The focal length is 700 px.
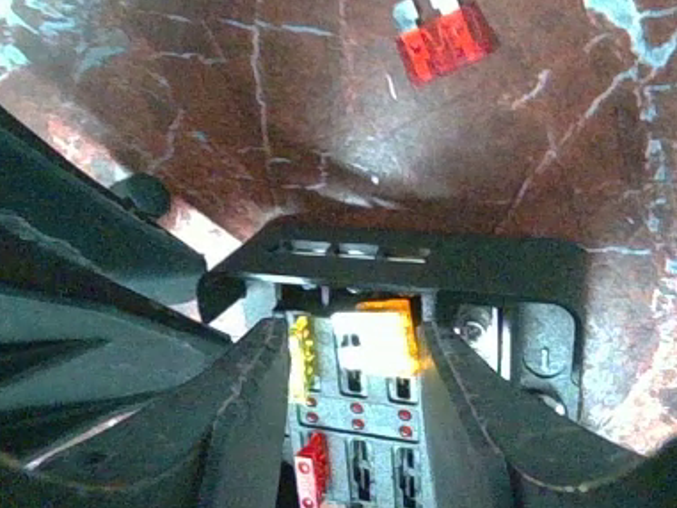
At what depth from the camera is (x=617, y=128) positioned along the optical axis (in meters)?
0.149

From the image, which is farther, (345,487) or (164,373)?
(345,487)

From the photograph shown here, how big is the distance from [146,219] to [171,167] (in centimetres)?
3.1

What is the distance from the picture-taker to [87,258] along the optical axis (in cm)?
16.3

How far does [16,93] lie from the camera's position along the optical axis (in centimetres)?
20.3

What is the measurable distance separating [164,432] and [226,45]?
122 millimetres

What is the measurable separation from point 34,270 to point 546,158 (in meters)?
0.109

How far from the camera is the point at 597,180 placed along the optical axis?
15.5 cm

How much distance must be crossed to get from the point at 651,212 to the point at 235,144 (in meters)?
0.104

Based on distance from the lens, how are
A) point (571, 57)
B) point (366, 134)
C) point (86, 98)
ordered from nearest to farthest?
point (571, 57)
point (366, 134)
point (86, 98)

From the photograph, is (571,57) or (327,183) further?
(327,183)

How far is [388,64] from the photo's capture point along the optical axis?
161 millimetres

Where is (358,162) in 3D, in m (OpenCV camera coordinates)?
(0.005, -0.023, 0.174)

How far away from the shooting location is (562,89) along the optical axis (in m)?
0.150

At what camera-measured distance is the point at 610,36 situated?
0.467ft

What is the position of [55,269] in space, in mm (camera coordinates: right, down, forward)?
(-50, 3, 124)

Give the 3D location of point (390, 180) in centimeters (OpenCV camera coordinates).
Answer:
(1.3, -1.8, 17.3)

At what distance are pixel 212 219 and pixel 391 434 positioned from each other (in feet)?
0.252

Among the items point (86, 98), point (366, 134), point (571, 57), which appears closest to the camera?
point (571, 57)

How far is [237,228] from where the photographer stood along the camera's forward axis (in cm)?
19.5

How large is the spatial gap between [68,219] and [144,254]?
0.82 inches

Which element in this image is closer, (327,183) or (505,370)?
(505,370)

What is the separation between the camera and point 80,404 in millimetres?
147
